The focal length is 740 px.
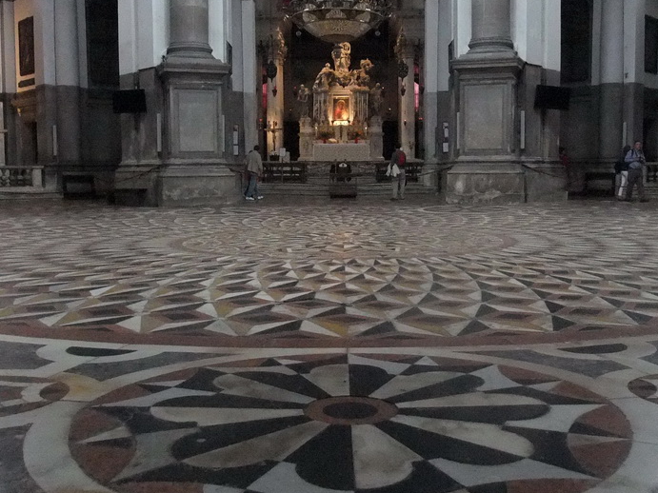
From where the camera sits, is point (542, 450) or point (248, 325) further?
point (248, 325)

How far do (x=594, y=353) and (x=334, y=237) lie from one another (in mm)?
5551

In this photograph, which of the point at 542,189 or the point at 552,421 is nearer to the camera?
the point at 552,421

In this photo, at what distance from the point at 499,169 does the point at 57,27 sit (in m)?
14.6

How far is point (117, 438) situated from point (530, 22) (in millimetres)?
16700

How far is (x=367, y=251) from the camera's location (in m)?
7.20

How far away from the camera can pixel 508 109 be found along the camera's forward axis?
52.4 feet

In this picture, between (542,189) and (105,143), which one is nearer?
(542,189)

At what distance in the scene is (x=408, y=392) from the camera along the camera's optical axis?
2747 millimetres

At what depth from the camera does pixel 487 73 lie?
16.0 metres

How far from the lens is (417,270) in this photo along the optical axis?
593 cm

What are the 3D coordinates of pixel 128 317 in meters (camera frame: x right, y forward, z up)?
(-1.13, 4.20, -0.40)

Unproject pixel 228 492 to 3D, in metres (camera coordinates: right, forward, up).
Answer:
(-0.26, 1.92, -0.63)

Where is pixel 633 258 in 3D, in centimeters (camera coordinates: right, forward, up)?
(275, 657, -11)

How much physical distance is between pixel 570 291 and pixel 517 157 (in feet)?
39.0

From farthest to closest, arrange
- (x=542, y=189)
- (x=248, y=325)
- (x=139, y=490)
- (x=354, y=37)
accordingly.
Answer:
(x=354, y=37) > (x=542, y=189) > (x=248, y=325) > (x=139, y=490)

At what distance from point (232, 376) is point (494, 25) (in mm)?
14483

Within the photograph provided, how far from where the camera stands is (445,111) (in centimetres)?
2193

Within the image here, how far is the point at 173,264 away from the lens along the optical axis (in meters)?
6.44

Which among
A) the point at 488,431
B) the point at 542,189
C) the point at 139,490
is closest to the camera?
the point at 139,490

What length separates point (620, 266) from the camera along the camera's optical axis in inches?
237

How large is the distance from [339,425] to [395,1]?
35426 mm

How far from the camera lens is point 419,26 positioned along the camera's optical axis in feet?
115
